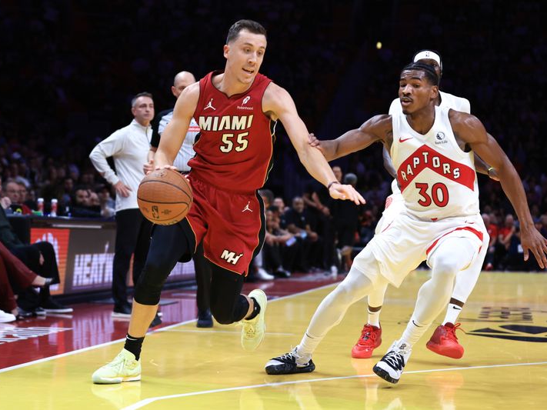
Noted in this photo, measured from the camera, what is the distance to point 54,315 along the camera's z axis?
7.94 m

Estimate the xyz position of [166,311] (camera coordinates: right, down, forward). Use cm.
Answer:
(-115, 115, 845)

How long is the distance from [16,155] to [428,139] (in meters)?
11.5

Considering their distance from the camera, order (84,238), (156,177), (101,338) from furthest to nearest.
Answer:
(84,238) > (101,338) > (156,177)

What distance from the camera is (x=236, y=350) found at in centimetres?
583

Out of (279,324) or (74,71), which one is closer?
(279,324)

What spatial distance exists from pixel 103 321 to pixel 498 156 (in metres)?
4.24

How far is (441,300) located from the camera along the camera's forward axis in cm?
458

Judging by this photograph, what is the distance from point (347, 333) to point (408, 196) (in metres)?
2.30

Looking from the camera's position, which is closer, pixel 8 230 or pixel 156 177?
pixel 156 177

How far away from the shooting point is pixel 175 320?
7.70 meters

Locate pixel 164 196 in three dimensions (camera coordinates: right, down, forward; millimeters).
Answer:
(-578, -45, 4160)

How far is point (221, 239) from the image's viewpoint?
4645mm

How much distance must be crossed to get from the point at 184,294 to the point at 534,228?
6.73m

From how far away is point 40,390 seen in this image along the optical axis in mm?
4291

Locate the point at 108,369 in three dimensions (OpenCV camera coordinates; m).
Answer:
(-0.93, 0.93, 4.46)

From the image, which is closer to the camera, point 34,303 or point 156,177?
point 156,177

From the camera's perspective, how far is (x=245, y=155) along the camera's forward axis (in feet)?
15.1

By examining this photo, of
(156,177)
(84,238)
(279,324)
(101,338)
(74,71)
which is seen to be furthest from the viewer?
(74,71)

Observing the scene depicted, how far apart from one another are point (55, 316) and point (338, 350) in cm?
329

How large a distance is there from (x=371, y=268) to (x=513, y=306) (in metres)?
5.12

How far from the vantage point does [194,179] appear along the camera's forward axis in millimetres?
4753

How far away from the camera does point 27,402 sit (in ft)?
13.0
